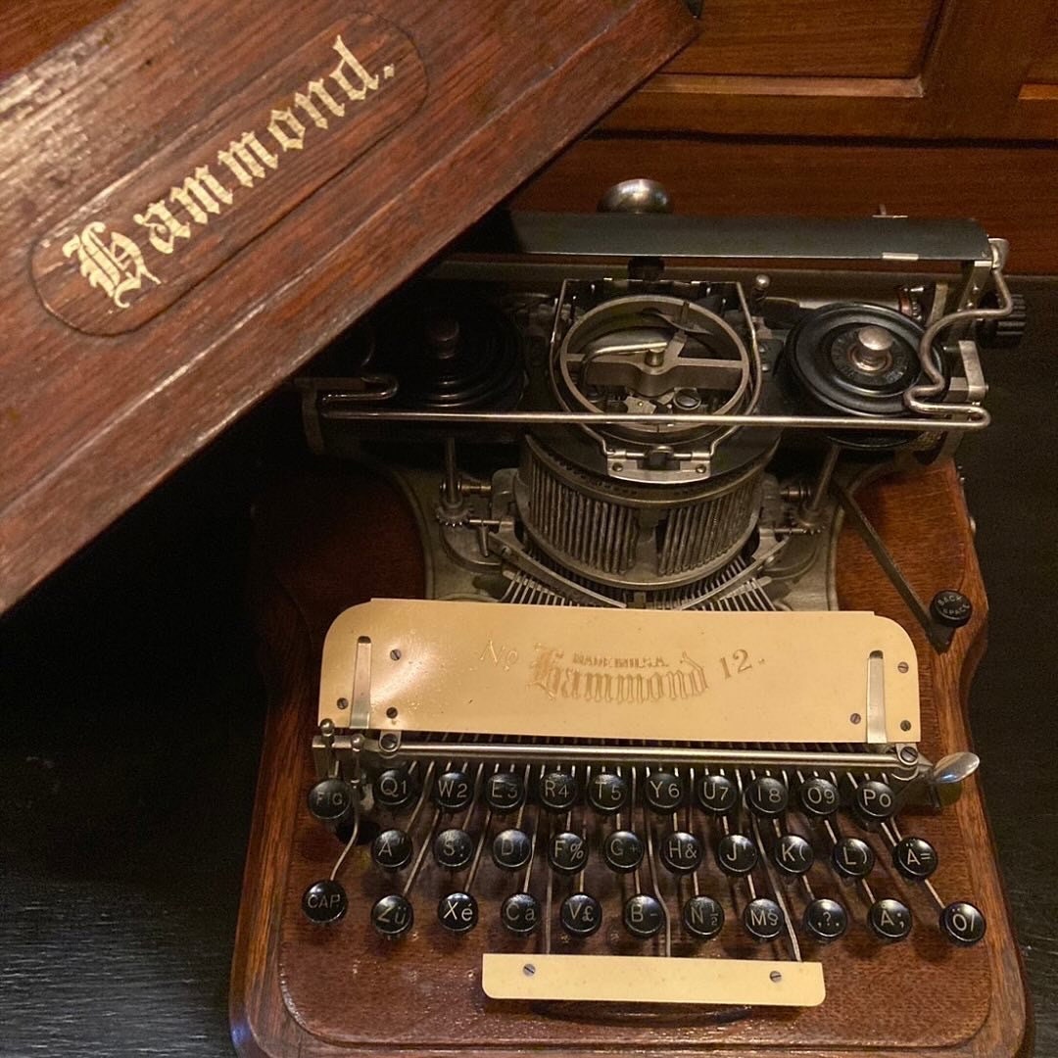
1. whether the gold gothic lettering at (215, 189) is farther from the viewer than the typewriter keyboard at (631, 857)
nope
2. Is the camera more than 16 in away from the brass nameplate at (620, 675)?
yep
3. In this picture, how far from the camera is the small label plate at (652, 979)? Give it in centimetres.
70.0
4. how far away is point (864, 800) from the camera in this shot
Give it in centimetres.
72.8
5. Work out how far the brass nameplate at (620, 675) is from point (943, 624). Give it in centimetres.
15.5
